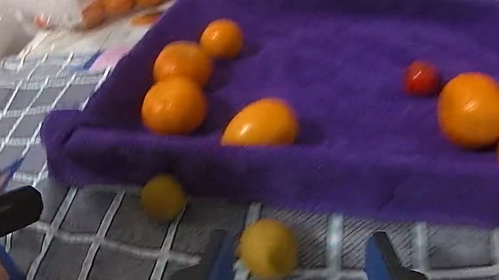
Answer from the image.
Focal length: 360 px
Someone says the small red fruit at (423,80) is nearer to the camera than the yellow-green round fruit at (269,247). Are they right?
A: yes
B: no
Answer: B
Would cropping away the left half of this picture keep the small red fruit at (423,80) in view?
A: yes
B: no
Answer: A
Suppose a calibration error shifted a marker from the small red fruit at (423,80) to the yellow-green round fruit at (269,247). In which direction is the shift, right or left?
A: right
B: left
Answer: B
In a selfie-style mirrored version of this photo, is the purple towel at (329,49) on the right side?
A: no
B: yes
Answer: A
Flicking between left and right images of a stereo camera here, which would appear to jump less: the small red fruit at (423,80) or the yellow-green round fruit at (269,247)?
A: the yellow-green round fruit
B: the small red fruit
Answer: B
